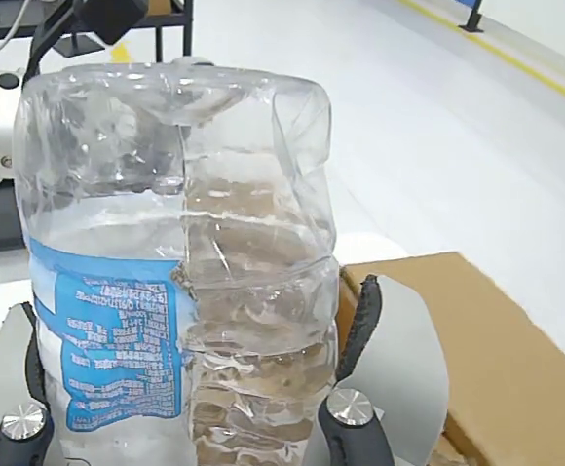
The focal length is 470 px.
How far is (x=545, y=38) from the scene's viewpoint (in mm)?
3136

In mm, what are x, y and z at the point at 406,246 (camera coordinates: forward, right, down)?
(1720, 400, 65)

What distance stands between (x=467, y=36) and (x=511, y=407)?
3503mm

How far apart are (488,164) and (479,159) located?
0.140 ft

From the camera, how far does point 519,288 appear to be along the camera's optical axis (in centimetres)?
161.9

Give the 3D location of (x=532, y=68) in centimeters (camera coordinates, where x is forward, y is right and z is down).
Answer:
(306.4, 140.5, -92.1)

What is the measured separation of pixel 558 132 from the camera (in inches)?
98.04

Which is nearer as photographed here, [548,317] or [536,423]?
[536,423]

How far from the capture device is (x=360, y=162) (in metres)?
2.104

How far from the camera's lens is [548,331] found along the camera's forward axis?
1.491m

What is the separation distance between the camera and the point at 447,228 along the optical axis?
1816 mm

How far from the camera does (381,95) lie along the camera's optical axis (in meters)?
2.602

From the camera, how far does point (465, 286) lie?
1.292 feet

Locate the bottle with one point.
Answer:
(170, 300)

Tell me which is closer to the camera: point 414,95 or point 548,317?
point 548,317

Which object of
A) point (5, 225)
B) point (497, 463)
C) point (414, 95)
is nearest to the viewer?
point (497, 463)

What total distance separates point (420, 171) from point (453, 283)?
5.814 ft

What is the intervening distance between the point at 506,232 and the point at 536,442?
1.673 meters
